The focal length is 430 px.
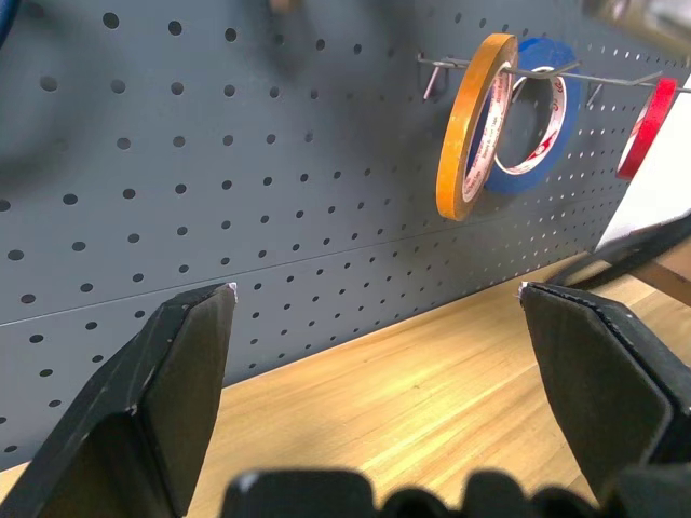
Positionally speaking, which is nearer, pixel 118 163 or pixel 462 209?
pixel 118 163

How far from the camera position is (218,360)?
0.307 ft

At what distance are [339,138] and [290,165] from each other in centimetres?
3.5

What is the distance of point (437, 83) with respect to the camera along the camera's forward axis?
0.277 metres

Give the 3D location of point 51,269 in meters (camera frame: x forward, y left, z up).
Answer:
(0.200, 0.138, -0.004)

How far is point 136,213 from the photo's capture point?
209mm

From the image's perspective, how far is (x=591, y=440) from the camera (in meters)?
0.078

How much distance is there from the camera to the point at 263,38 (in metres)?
0.201

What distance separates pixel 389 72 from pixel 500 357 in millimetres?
262

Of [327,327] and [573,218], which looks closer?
[327,327]

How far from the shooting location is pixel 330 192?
0.899 ft

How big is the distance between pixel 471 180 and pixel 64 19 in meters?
0.225

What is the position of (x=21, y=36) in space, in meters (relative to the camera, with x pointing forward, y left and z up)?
(0.152, 0.116, 0.081)

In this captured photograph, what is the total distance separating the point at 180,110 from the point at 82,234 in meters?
0.075

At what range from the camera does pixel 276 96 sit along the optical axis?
0.722ft

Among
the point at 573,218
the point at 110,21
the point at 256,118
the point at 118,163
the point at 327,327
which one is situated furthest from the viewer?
the point at 573,218

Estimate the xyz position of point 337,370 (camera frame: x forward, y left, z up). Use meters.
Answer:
(0.336, 0.005, -0.087)

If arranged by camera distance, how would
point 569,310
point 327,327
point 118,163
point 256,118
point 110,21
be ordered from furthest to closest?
point 327,327, point 256,118, point 118,163, point 110,21, point 569,310

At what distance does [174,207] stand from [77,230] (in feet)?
0.147

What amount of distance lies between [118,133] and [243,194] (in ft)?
0.231

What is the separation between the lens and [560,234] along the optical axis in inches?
20.66

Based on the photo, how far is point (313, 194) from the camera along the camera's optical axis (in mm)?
267

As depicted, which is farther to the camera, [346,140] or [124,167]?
[346,140]
